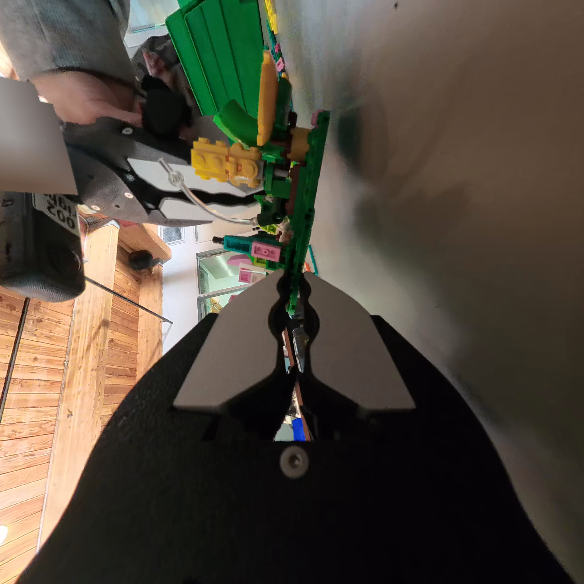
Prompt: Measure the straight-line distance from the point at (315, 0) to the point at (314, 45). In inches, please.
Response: 0.7 in

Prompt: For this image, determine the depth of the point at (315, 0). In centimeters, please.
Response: 12.6 cm

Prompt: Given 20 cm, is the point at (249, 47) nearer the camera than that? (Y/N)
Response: N

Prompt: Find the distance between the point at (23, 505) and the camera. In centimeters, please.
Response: 214.4 cm

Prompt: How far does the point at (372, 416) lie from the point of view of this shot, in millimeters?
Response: 62 mm

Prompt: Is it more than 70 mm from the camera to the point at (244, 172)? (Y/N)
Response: Y

